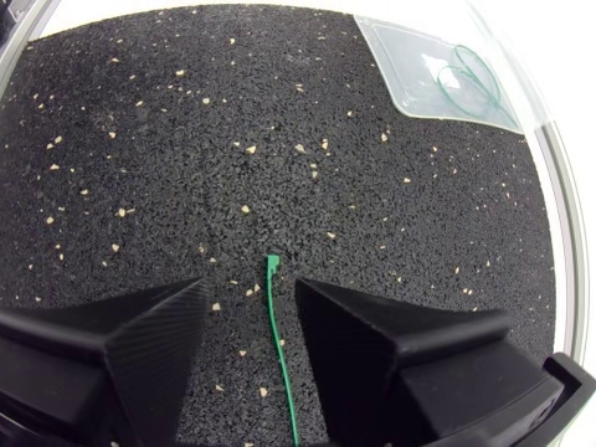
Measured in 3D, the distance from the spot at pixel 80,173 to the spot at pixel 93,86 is eight centimetres.
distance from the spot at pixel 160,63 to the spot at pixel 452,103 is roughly twenty-seven centimetres
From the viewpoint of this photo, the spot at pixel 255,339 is fifteen centimetres away.
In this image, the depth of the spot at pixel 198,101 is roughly seventeen centimetres.
